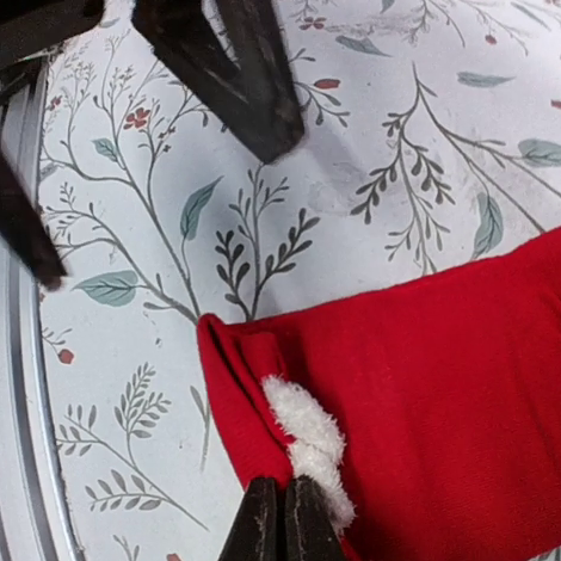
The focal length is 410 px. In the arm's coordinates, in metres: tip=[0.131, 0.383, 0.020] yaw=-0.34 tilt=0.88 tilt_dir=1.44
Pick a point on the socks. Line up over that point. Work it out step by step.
Socks: pixel (513, 358)
Where the gripper would land: (293, 487)
Offset right in the picture ≈ 0.064 m
Offset up in the picture ≈ 0.030 m
Picture right, in the arm's axes = (cos(yaw), sin(yaw)) = (cos(-0.34), sin(-0.34)) = (0.943, -0.333)
Picture up, in the arm's axes = (-sin(yaw), cos(yaw)) = (0.333, 0.943)
Move = offset right × picture right + offset up × picture up = 0.064 × (0.943, -0.333) + 0.030 × (0.333, 0.943) = (0.070, 0.007) m
Goal = tip + move = (0.131, 0.383) + (0.070, 0.007) = (0.201, 0.390) m
Length of the move = √(0.070² + 0.007²) = 0.070 m
Lined up before the move (within 0.02 m)? 0.070 ≥ 0.02, so no
